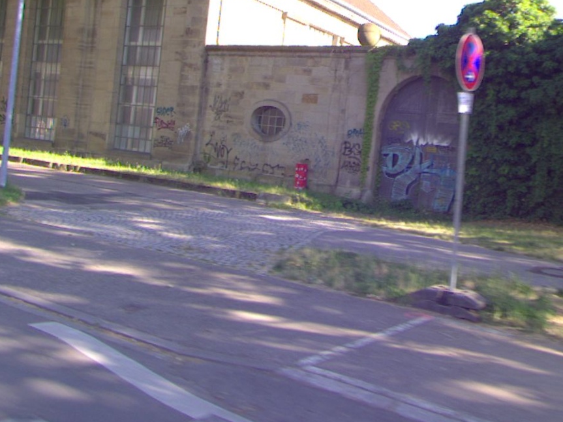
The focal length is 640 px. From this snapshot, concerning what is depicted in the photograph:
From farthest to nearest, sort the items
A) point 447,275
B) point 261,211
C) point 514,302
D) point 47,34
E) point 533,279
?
point 47,34 > point 261,211 > point 533,279 > point 447,275 > point 514,302

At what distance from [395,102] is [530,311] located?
13.2 meters

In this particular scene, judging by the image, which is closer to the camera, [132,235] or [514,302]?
[514,302]

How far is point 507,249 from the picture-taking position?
11.8 meters

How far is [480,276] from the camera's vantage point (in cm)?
851

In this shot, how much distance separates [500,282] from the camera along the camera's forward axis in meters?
7.93

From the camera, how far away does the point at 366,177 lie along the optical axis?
19.5 meters

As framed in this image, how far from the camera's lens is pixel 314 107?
20.7 metres

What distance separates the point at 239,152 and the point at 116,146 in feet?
21.5

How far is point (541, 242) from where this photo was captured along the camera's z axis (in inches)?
505

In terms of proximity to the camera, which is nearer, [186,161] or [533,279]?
[533,279]

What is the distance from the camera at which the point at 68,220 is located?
1224 centimetres

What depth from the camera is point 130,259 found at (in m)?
9.02

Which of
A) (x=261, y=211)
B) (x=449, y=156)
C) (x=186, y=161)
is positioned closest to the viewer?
(x=261, y=211)

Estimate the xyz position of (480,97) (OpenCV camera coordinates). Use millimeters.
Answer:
(5496, -3025, 17135)

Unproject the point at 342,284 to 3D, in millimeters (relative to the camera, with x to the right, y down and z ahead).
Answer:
(766, 872, 7923)

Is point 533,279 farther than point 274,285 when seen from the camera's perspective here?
Yes

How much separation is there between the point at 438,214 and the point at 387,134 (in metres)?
2.90

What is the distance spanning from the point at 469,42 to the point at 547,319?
2958mm

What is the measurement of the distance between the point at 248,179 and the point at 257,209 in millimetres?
6016

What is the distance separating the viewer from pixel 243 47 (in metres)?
25.0

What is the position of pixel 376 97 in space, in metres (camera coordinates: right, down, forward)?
(2.89, -3.32, 19.28)

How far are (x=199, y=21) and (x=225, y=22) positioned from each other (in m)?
1.02
